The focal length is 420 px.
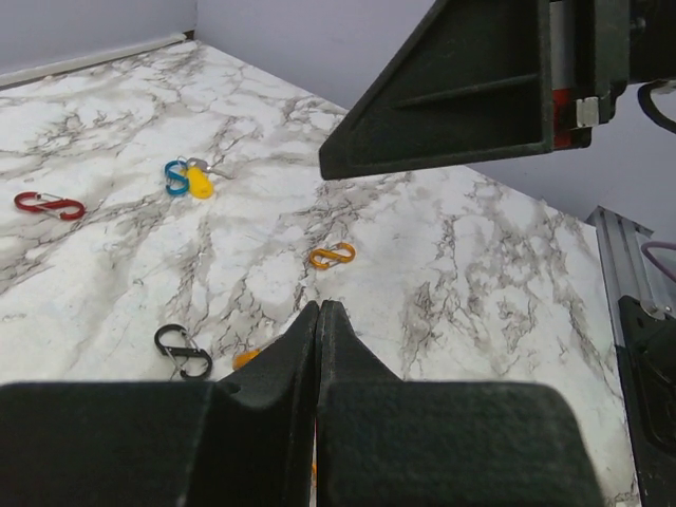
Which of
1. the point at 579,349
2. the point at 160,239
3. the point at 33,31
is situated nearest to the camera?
the point at 160,239

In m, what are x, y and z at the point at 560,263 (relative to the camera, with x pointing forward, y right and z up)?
(0.518, 0.275, -0.006)

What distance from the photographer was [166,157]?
44.0 centimetres

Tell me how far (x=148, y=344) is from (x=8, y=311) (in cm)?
9.3

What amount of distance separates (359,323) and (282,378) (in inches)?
10.95

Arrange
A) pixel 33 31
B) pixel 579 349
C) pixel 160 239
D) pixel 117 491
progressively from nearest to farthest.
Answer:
pixel 117 491 < pixel 160 239 < pixel 579 349 < pixel 33 31

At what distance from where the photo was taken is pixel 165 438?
3.1 centimetres

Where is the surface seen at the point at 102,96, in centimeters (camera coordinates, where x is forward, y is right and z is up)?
(48.9, -28.5, 19.4)

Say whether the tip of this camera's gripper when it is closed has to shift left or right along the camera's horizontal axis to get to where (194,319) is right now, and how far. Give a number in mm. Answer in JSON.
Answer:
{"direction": "left", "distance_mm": 103}

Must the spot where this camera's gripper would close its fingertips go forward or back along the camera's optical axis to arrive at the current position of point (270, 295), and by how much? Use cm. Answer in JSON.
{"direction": "forward", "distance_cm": 19.9}

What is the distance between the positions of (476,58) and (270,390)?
12.9 cm

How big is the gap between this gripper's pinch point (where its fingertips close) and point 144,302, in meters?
0.213

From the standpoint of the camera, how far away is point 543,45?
125mm

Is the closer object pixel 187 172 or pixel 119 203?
pixel 119 203

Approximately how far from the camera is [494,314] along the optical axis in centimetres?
41.4

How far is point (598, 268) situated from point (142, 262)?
53.6cm

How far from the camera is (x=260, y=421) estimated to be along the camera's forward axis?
44 mm

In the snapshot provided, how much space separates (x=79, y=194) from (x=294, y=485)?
38.6 centimetres

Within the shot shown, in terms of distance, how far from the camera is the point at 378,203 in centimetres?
49.5

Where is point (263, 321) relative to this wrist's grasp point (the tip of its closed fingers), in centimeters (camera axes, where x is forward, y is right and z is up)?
(17.8, -5.5, -3.1)

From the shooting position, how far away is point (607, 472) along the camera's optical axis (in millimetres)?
320

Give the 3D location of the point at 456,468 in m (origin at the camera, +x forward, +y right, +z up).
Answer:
(0.029, 0.008, -0.015)

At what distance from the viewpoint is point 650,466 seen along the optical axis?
0.335m

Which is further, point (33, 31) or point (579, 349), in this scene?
point (33, 31)

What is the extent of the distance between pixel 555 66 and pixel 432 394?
14.5 cm

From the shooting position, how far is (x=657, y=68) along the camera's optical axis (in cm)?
14.6

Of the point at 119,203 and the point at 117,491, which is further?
the point at 119,203
